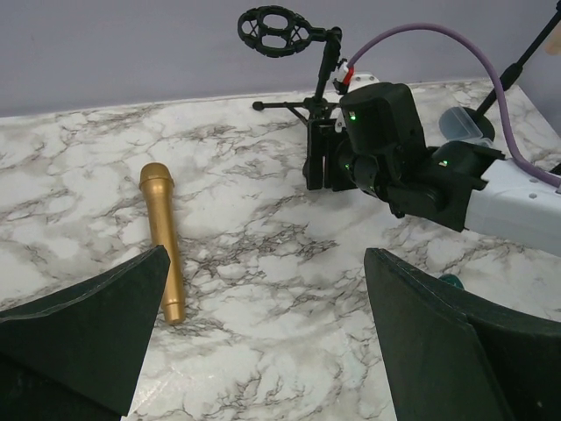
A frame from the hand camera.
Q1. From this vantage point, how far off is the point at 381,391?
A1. 43.0 cm

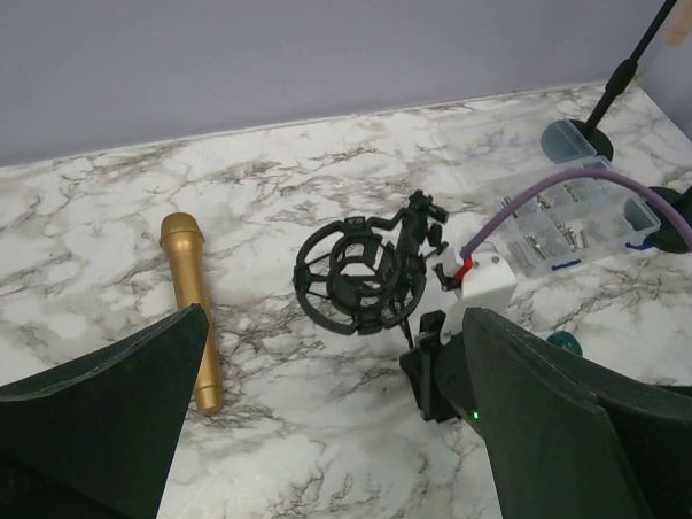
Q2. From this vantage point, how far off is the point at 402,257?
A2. 35.2 cm

